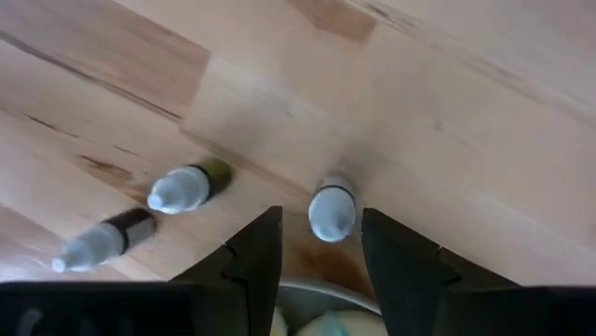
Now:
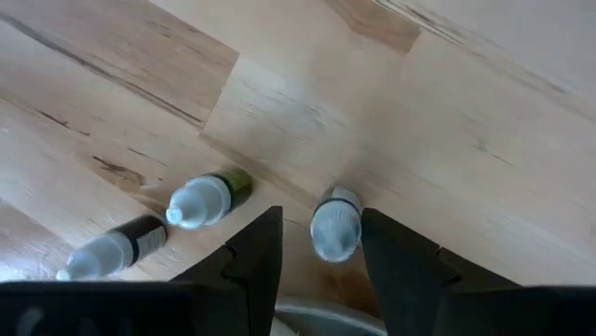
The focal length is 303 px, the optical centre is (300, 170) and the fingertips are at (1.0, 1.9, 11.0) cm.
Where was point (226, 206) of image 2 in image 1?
[205, 193]
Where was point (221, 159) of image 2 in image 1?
[200, 151]
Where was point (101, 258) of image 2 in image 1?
[94, 248]
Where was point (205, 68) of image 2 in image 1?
[180, 68]
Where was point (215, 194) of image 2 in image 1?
[193, 182]
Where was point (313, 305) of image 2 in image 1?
[294, 280]
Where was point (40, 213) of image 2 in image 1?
[34, 211]
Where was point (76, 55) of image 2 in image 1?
[65, 64]
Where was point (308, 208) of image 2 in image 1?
[283, 191]
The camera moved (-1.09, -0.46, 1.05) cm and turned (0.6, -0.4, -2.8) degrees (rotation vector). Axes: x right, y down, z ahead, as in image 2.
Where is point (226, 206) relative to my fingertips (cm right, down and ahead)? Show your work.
In image 1: (205, 193)
Lens distortion: small
Corrected for the turn = (205, 193) rotated by (-0.6, 0.4, 2.8) degrees = (206, 192)
Parallax in x = 206 - 226 = -20 px
Pixels from centre = 206 - 300 = -94 px
Depth = (focal length × move right - pixels from centre × move ahead) / parallax = (303 × (-1.09) - (-94) × 1.05) / (-20) = (-330.27 - (-98.7)) / (-20) = -231.57 / (-20) = 11.6 cm
Right of the camera = (x - centre x) × depth / focal length = (226 - 300) × 11.6 / 303 = -2.8 cm
Down from the camera = (y - centre y) × depth / focal length = (206 - 170) × 11.6 / 303 = 1.4 cm
From the fingertips = (right, down, depth) - fingertips = (-2.8, 1.4, 11.6) - (1.0, 1.9, 11.0) = (-3.8, -0.5, 0.6) cm
Would the fingertips close on that exact spot? maybe
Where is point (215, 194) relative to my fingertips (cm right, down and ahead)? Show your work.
In image 1: (193, 182)
Lens distortion: small
Corrected for the turn = (193, 182) rotated by (-0.6, 0.4, 2.8) degrees = (195, 180)
Parallax in x = 195 - 215 = -20 px
Pixels from centre = 195 - 300 = -105 px
Depth = (focal length × move right - pixels from centre × move ahead) / parallax = (303 × (-1.09) - (-105) × 1.05) / (-20) = (-330.27 - (-110.25)) / (-20) = -220.02 / (-20) = 11.0 cm
Right of the camera = (x - centre x) × depth / focal length = (215 - 300) × 11.0 / 303 = -3.1 cm
Down from the camera = (y - centre y) × depth / focal length = (194 - 170) × 11.0 / 303 = 0.9 cm
From the fingertips = (right, down, depth) - fingertips = (-3.1, 0.9, 11.0) - (1.0, 1.9, 11.0) = (-4.1, -1.0, 0.0) cm
Would the fingertips close on that exact spot? maybe
